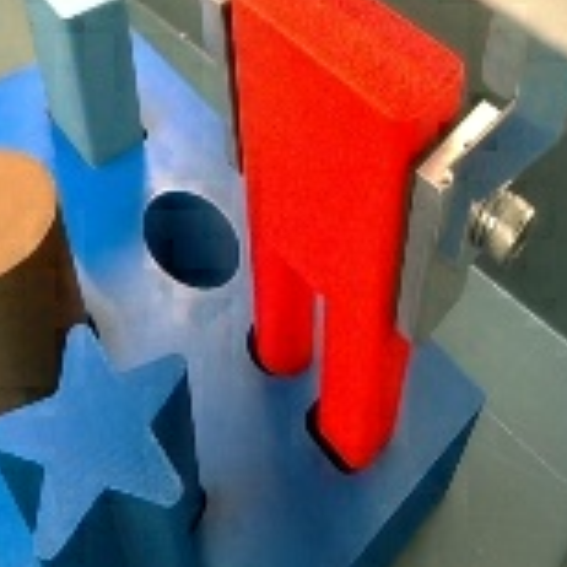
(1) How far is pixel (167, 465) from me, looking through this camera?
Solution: 0.120 metres or so.
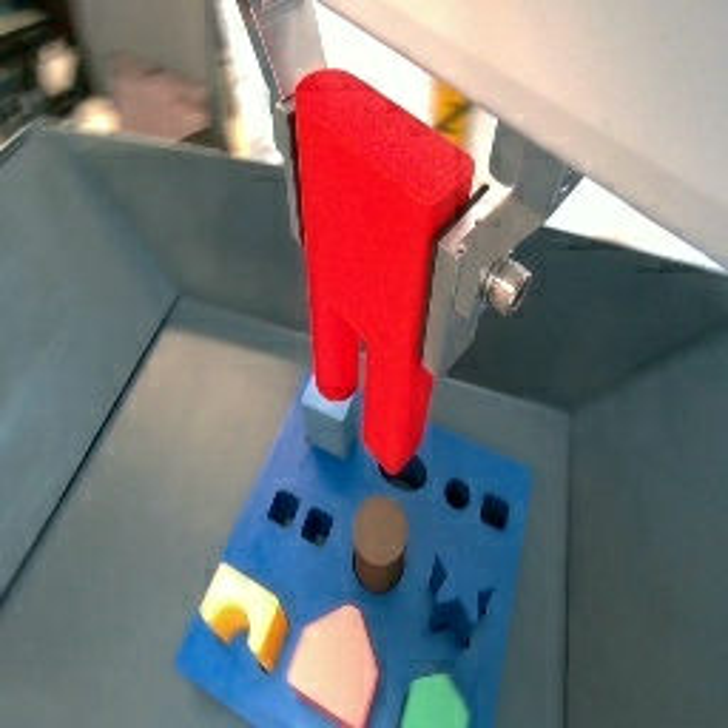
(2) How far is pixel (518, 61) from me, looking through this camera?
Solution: 0.069 metres or so.
